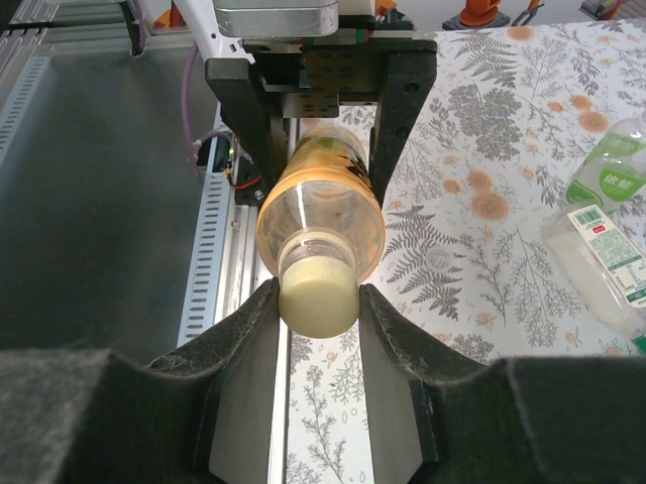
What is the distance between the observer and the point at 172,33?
0.739 metres

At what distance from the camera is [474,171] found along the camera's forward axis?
54.4 cm

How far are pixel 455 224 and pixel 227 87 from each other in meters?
0.390

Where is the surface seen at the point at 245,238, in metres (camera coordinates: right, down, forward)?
(-0.104, -0.003, 0.521)

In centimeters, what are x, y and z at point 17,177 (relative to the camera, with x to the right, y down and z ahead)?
(-47.0, -9.6, 60.1)

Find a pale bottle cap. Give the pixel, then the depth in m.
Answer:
[318,296], 0.135 m

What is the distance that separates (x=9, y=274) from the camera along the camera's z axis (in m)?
0.520

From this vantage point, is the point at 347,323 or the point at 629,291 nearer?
the point at 347,323

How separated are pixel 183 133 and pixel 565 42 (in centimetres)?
64.5

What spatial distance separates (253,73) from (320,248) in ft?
0.321

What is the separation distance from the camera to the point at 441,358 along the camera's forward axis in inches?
2.97

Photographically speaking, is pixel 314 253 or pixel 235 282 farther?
pixel 235 282

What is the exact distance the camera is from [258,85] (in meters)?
0.198

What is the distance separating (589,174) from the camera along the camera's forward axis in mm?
439

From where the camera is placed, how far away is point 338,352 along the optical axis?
0.442 m

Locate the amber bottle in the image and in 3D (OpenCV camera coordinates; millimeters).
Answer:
(322, 218), at (-1, -9, 171)

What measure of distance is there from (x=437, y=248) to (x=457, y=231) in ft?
0.120

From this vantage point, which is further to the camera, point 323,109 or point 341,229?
point 323,109

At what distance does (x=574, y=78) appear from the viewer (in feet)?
2.019

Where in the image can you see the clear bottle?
(606, 252)
